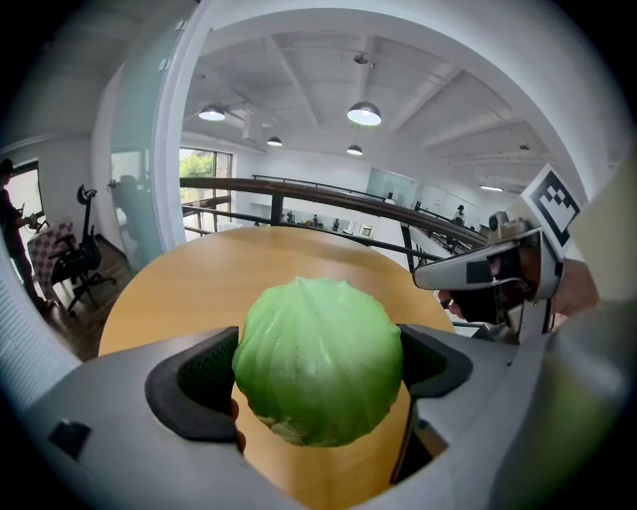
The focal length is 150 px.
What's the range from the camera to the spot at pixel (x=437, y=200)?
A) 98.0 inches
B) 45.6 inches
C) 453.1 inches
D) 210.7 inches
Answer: D
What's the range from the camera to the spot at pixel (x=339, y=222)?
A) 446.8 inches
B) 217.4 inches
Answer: B
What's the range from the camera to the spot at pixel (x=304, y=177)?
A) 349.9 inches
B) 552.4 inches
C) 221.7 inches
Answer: C
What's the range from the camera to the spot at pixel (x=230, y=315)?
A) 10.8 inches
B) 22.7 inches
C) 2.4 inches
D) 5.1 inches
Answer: A
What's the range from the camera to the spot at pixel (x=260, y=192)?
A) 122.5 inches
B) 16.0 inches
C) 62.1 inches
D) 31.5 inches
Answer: D
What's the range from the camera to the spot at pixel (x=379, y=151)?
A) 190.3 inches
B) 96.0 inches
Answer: A
